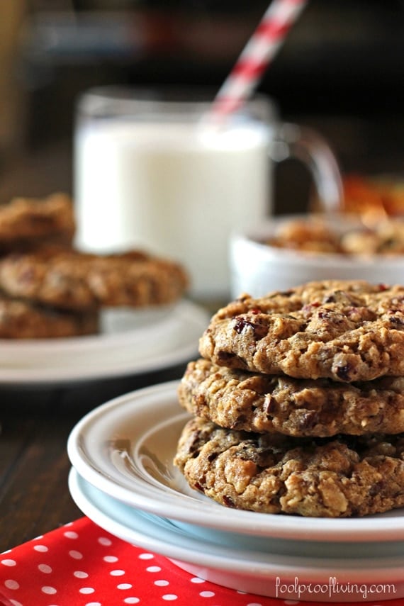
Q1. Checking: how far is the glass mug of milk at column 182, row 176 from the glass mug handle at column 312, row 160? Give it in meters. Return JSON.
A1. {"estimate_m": 0.071}

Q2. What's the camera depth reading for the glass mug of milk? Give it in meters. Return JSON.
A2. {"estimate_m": 0.569}

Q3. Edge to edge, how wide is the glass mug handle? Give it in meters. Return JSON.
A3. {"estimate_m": 0.024}

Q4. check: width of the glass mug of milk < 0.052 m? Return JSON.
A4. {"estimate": false}

